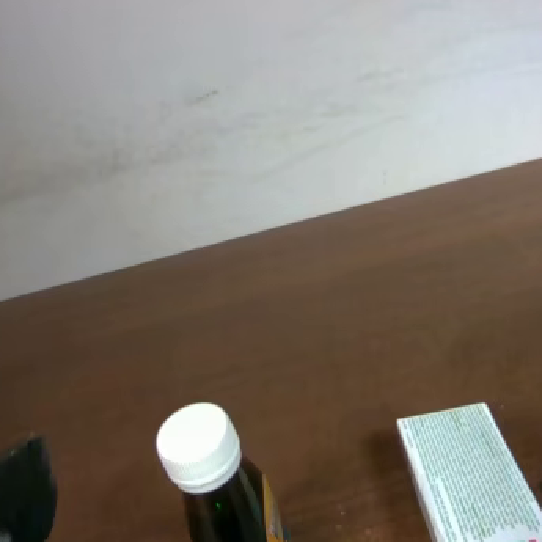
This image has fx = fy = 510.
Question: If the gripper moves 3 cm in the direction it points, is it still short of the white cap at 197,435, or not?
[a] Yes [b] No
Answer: [a] Yes

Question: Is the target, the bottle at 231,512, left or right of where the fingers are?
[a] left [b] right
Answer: [a] left

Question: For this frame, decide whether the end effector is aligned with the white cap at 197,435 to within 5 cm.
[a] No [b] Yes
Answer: [a] No

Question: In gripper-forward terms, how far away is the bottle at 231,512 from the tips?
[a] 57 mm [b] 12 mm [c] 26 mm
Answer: [a] 57 mm

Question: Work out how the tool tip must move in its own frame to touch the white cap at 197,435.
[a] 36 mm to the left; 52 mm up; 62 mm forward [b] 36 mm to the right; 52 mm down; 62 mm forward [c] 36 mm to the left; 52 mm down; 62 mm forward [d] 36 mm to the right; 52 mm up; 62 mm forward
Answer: [c] 36 mm to the left; 52 mm down; 62 mm forward

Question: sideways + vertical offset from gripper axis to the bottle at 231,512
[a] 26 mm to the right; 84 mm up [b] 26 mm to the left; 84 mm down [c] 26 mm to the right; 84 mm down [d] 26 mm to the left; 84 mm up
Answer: [b] 26 mm to the left; 84 mm down

